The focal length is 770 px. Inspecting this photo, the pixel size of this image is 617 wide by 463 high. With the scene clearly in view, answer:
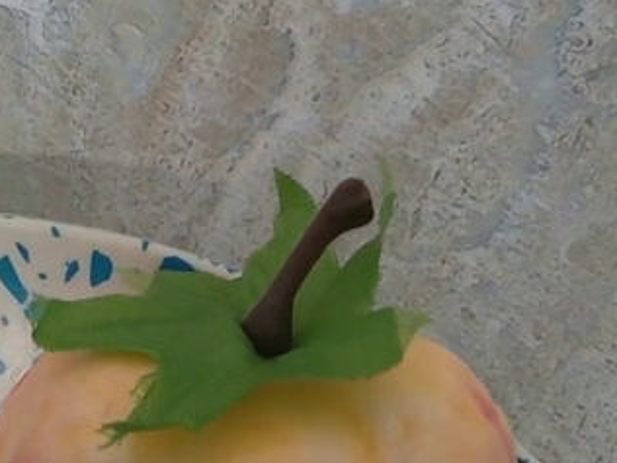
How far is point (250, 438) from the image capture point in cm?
6.8

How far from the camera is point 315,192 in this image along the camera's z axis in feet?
0.392

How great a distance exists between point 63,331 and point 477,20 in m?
0.082

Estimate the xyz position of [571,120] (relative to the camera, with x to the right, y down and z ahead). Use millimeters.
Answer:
(41, -18, 125)

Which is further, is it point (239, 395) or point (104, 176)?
point (104, 176)

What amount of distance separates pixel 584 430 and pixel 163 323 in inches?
2.99

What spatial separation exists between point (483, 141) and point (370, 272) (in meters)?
0.047

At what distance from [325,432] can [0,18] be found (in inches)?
3.34

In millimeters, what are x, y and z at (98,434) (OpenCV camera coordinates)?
(-19, 19, 69)

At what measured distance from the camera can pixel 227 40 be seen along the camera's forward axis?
0.391 feet

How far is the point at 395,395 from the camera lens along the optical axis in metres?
0.075

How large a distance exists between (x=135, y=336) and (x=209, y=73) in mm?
54

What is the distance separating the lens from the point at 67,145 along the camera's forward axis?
0.381 ft

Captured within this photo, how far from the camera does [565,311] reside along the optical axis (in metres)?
0.124

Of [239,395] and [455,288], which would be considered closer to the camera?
[239,395]

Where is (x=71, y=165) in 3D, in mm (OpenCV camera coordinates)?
(-37, -10, 116)

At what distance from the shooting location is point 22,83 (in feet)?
0.379

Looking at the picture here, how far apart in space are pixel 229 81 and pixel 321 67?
1.5 centimetres

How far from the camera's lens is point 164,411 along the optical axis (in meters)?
0.070

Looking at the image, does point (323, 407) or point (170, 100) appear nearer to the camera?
point (323, 407)

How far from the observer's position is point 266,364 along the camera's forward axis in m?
0.075
